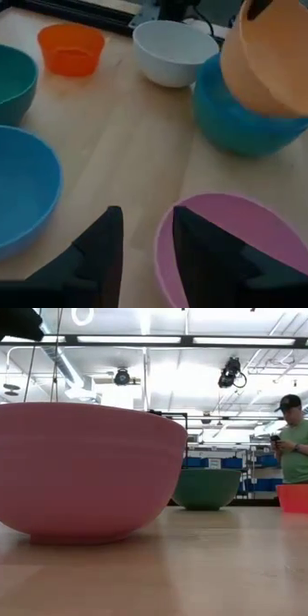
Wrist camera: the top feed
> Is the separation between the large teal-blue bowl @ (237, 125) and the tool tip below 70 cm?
yes
